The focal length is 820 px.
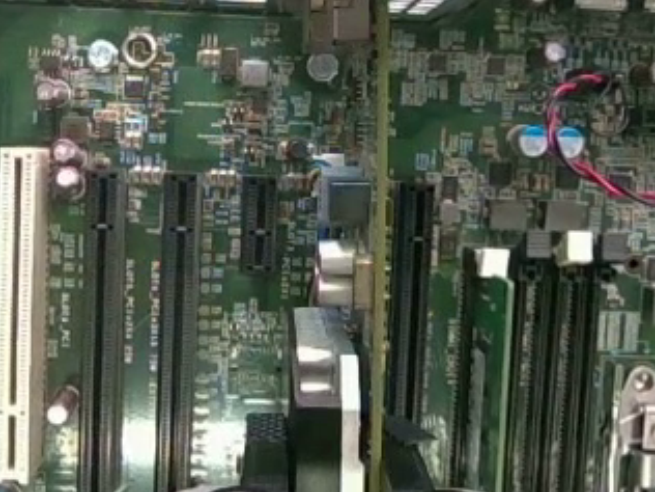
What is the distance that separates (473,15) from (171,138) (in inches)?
3.45

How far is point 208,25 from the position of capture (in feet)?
0.698

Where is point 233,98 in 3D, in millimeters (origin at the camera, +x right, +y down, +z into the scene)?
(-25, -39, 216)

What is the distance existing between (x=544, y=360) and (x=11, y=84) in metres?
0.162

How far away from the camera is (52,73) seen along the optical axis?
211 mm

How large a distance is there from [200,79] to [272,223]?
4.3 centimetres

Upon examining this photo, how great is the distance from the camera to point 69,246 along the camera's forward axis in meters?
0.215

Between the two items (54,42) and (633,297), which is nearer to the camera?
(54,42)

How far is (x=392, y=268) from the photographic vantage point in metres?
0.223

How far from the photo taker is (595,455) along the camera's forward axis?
234 mm

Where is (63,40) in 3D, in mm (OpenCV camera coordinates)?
(-70, -54, 210)

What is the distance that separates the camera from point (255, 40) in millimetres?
214

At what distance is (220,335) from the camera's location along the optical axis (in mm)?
223

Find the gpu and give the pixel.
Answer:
[328,436]

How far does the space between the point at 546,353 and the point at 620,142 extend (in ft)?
0.201

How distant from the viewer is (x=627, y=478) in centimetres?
23.5

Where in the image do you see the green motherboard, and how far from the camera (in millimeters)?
[463,111], 221 millimeters
